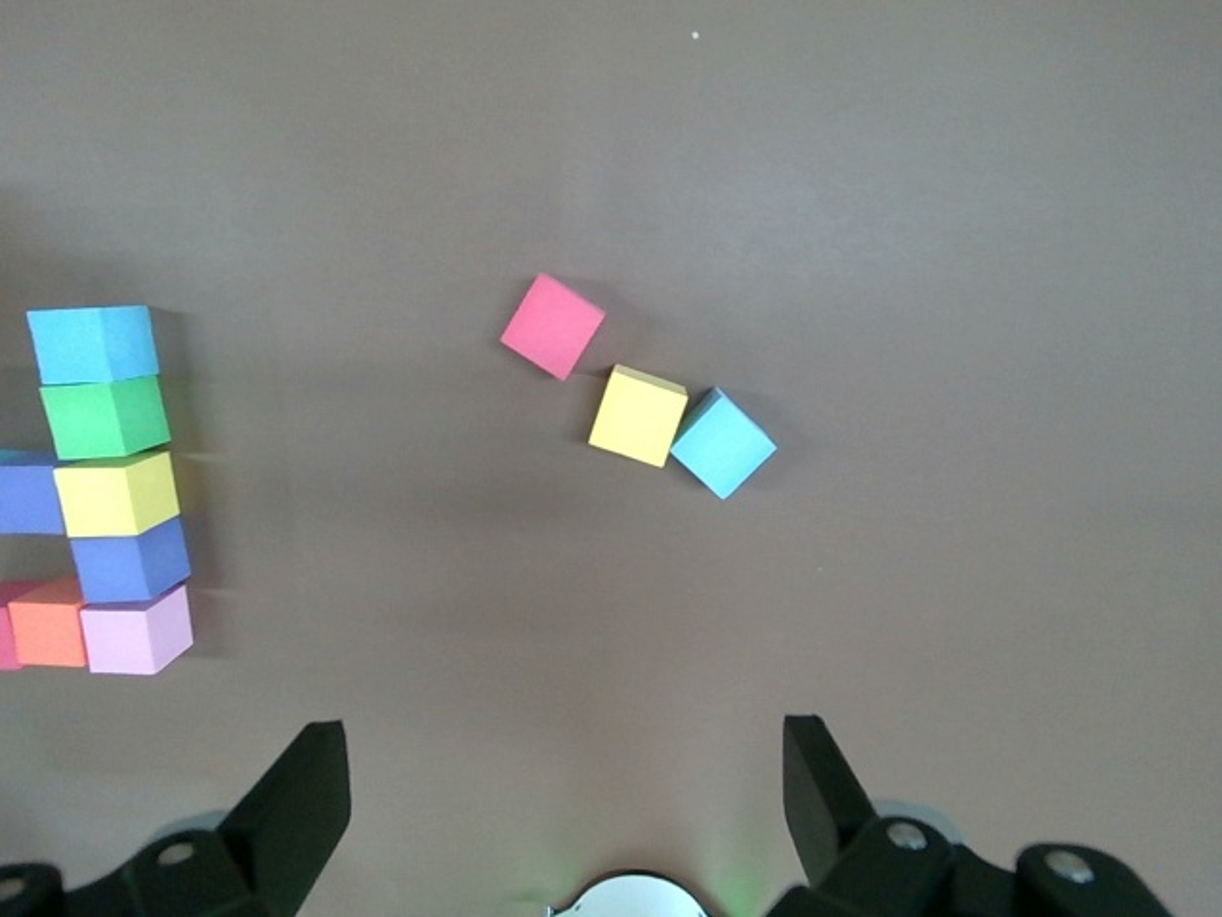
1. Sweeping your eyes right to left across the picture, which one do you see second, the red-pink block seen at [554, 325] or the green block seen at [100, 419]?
the green block
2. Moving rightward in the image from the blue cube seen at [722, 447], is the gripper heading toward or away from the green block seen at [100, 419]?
away from
